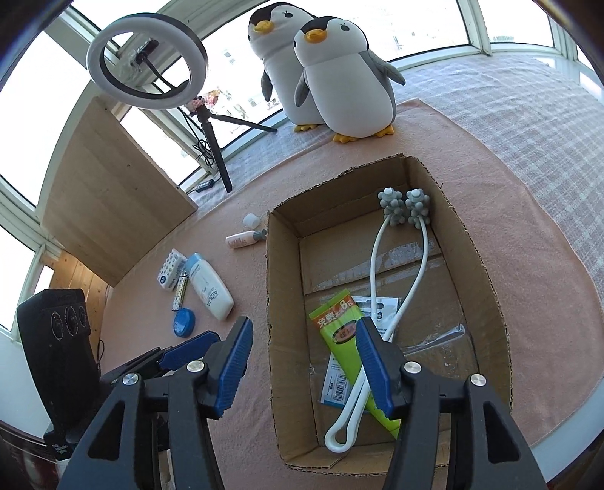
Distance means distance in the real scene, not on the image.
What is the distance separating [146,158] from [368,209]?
47.9cm

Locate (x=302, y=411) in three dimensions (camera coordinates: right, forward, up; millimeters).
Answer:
(0, 178, -134)

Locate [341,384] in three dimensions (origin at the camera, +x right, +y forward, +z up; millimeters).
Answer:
(34, 186, -110)

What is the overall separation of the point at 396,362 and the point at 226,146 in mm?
649

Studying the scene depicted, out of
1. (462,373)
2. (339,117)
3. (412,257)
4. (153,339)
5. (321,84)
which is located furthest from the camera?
(153,339)

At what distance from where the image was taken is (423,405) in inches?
2.12

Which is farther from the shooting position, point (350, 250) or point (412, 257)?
point (350, 250)

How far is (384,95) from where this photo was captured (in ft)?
0.85

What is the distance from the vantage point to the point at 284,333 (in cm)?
20.3

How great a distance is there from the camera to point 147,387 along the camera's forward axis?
6.1cm

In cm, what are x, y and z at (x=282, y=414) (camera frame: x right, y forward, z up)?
(-1.7, 15.6, -12.2)

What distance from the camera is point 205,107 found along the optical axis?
0.37 metres

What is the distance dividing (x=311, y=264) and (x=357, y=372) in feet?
0.44

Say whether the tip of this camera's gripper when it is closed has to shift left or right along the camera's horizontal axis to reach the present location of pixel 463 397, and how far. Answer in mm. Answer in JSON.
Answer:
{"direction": "right", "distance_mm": 56}

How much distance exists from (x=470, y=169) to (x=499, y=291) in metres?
0.16

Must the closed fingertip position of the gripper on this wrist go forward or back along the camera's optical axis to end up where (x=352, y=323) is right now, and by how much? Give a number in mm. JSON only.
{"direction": "forward", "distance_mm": 71}

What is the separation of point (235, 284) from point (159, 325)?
0.734ft

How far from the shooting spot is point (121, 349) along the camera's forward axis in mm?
457

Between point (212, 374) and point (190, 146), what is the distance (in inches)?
22.54

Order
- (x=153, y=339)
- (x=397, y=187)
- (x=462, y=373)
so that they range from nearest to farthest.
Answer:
(x=462, y=373)
(x=397, y=187)
(x=153, y=339)

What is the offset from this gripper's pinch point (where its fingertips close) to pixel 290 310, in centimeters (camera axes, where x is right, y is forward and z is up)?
(-1.4, 9.7, -1.1)

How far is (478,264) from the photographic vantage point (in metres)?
0.13

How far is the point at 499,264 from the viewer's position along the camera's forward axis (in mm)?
167

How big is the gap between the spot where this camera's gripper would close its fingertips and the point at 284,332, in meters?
0.08

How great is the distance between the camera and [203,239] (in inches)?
17.00

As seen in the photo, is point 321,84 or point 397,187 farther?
point 321,84

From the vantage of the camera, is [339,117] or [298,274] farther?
[339,117]
